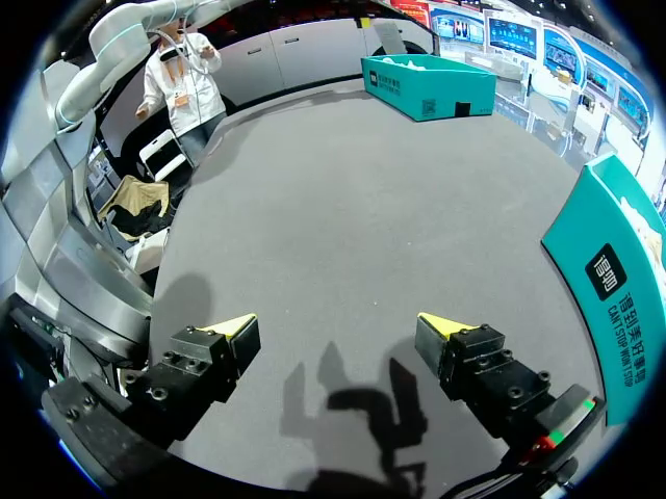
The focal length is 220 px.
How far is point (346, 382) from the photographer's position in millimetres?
180

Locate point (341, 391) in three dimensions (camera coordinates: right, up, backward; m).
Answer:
(0.004, -0.145, -0.174)

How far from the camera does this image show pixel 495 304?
0.633 ft

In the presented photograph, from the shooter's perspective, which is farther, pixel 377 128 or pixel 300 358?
pixel 377 128

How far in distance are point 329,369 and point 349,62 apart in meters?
2.822

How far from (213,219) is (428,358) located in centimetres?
39.8

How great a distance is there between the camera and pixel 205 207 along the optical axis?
1.303 ft

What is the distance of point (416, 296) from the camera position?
8.73 inches

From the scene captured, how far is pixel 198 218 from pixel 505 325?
52.2 centimetres

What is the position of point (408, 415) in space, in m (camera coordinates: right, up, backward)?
(0.065, -0.163, -0.147)

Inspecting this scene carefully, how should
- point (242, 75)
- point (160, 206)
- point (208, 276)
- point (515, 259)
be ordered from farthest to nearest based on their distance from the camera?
1. point (242, 75)
2. point (160, 206)
3. point (208, 276)
4. point (515, 259)

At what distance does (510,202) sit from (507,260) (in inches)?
4.73

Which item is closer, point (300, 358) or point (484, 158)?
point (300, 358)

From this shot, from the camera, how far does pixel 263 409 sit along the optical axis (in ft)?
0.551

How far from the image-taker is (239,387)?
184 mm

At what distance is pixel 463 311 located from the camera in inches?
7.83

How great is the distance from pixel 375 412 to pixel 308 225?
0.251 meters

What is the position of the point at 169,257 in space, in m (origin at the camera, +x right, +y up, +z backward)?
(-0.319, -0.034, -0.329)

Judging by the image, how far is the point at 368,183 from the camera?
34.6 centimetres

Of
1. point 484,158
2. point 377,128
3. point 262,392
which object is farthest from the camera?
point 377,128

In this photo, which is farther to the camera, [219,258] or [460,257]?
[219,258]

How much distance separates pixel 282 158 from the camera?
1.467ft

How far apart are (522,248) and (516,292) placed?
71mm
